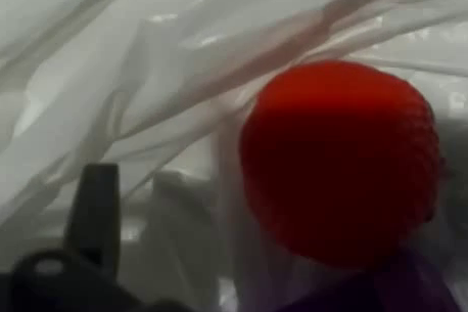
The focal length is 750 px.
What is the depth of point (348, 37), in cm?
18.1
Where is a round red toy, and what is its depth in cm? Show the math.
Position in the image: (338, 133)
Edges: (239, 146), (438, 180)
Span in the image = sqrt((438 - 239)^2 + (180 - 146)^2) = 202 px
Actual span: about 4.2 cm
Depth = focal length * actual span / span in the image = 750 * 4.2 / 202 = 15.6 cm
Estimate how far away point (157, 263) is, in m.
0.20
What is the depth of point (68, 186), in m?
0.20
